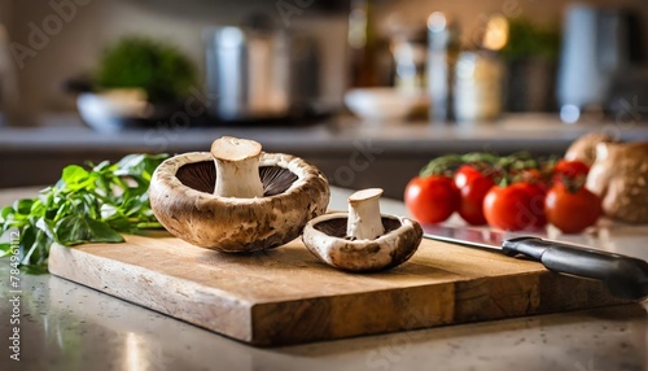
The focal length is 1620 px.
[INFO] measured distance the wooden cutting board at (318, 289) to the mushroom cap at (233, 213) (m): 0.10
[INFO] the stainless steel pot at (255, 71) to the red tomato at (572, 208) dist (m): 1.27
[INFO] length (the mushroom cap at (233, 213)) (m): 0.12
